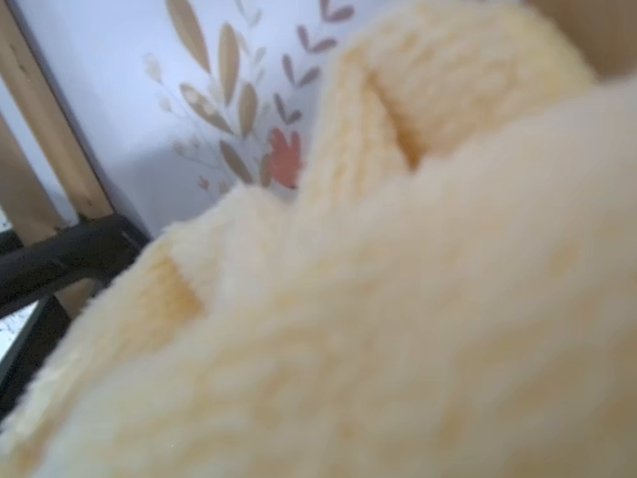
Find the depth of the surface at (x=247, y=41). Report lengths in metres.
About 0.091m.

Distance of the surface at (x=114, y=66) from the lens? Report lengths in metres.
That's 0.108m.

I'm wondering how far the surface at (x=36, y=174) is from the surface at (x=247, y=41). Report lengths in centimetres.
Somewhere around 6.3cm.

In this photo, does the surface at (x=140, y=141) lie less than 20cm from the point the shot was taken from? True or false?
true

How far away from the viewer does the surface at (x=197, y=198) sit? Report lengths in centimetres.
It's about 11.7cm away.

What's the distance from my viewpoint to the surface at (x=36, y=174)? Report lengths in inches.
4.6in or so.

